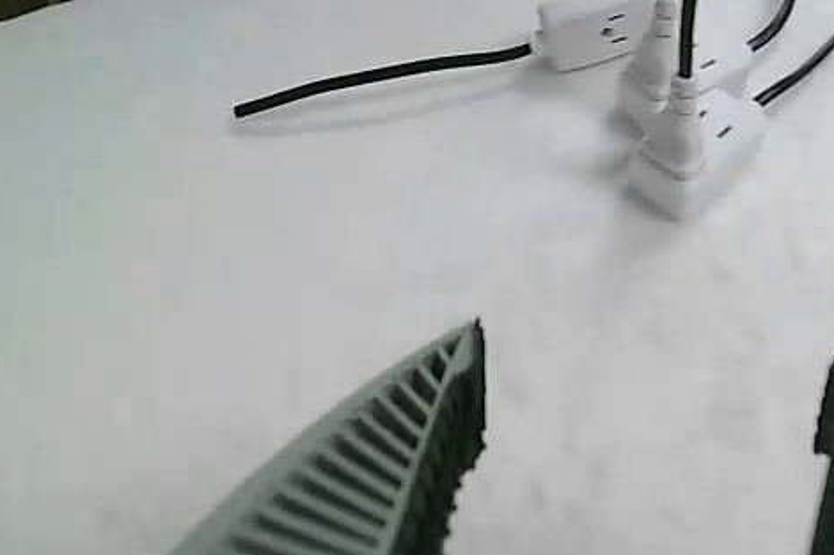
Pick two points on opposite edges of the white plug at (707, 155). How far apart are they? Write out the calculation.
True span ≈ 3.3 cm
Edge pixels: (651, 126), (738, 172)
Span in the image = √((738 − 651)² + (172 − 126)²) = 98 px
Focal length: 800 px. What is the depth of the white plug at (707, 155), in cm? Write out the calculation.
Distance = focal length × true span / span in the image = 800 × 3.3 / 98 = 26.9 cm
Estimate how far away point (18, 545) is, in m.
0.23
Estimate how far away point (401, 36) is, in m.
0.31
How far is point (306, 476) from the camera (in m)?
0.09
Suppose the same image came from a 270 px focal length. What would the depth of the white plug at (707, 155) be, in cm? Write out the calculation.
Distance = focal length × true span / span in the image = 270 × 3.3 / 98 = 9.1 cm
